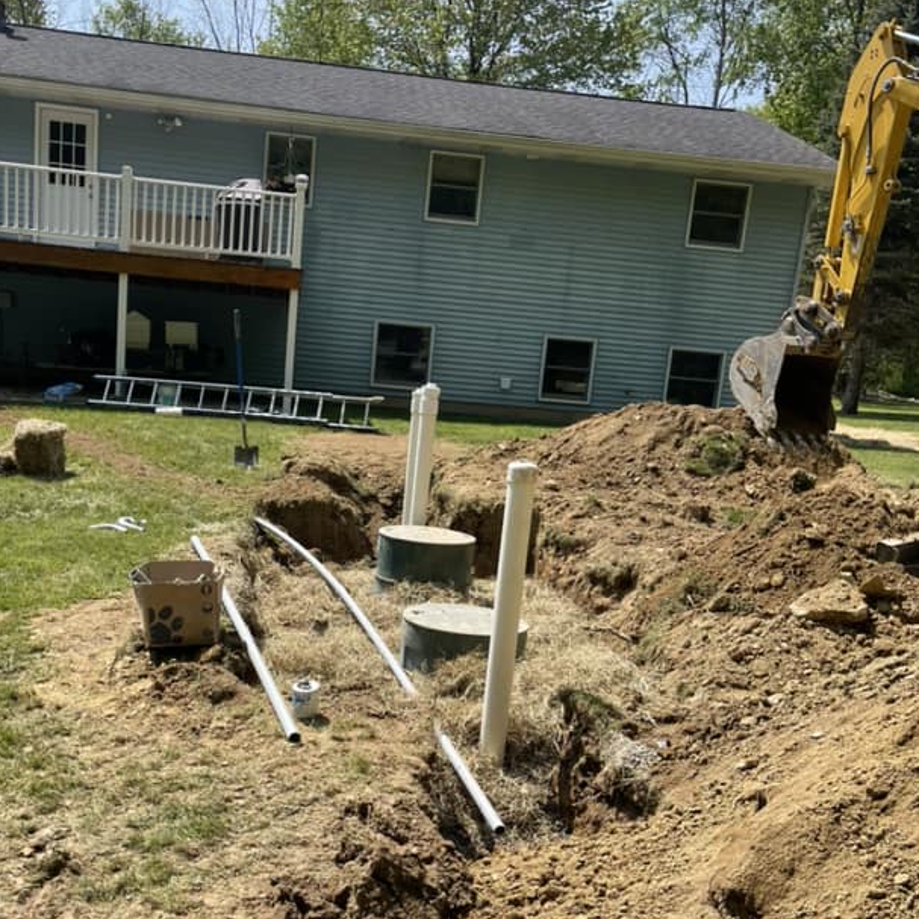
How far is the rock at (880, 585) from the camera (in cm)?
618.8
